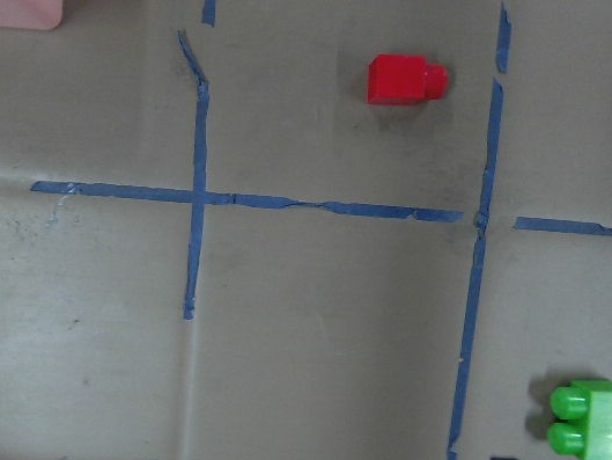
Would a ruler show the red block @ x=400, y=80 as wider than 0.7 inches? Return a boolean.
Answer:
True
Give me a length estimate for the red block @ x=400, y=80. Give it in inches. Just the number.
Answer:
2.3
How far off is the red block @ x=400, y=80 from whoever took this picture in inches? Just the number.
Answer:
15.7
